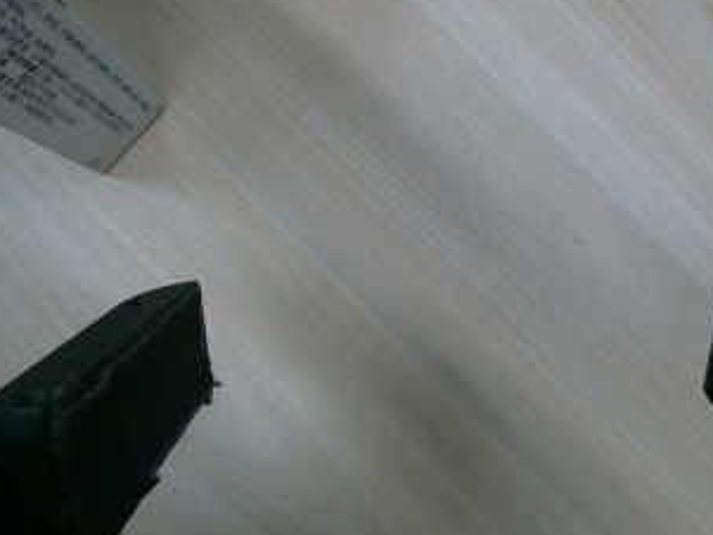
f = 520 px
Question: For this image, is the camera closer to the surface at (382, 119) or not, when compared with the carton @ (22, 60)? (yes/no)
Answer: No.

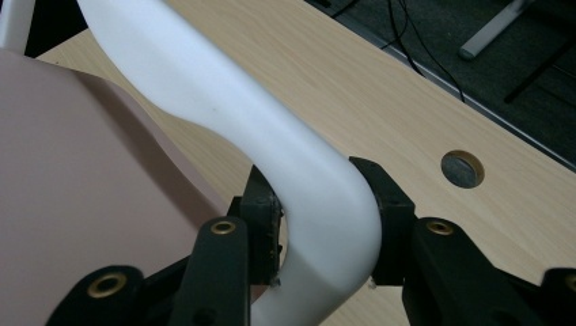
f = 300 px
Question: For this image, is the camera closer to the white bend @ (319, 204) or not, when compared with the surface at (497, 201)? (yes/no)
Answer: Yes.

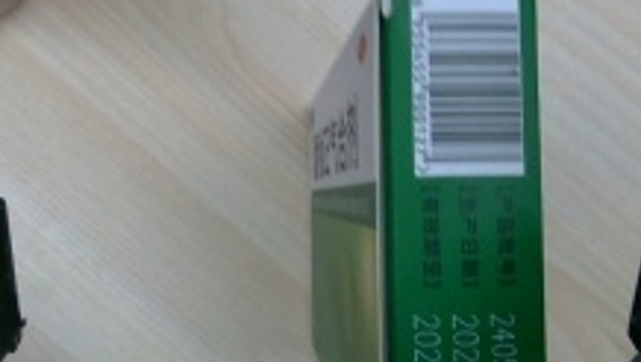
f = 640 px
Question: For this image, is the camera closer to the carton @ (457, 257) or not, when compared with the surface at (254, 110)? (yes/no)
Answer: Yes.

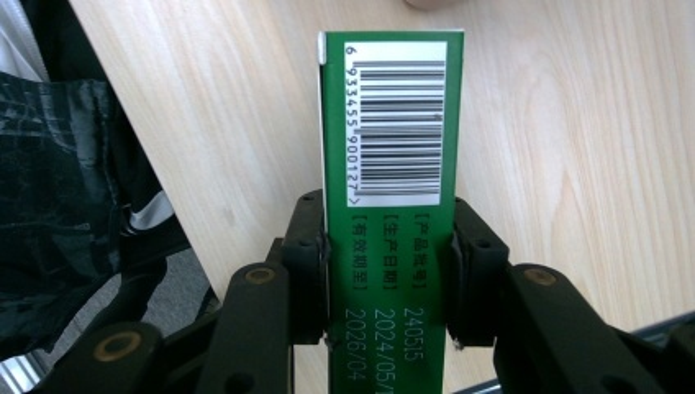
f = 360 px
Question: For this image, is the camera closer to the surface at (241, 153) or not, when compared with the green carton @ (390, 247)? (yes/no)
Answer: No.

